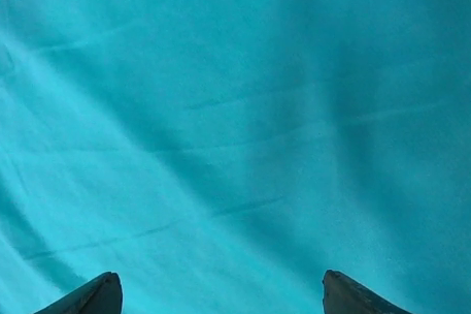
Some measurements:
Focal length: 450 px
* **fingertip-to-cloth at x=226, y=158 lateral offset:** Right: 0.2 cm
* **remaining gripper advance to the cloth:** 10.5 cm
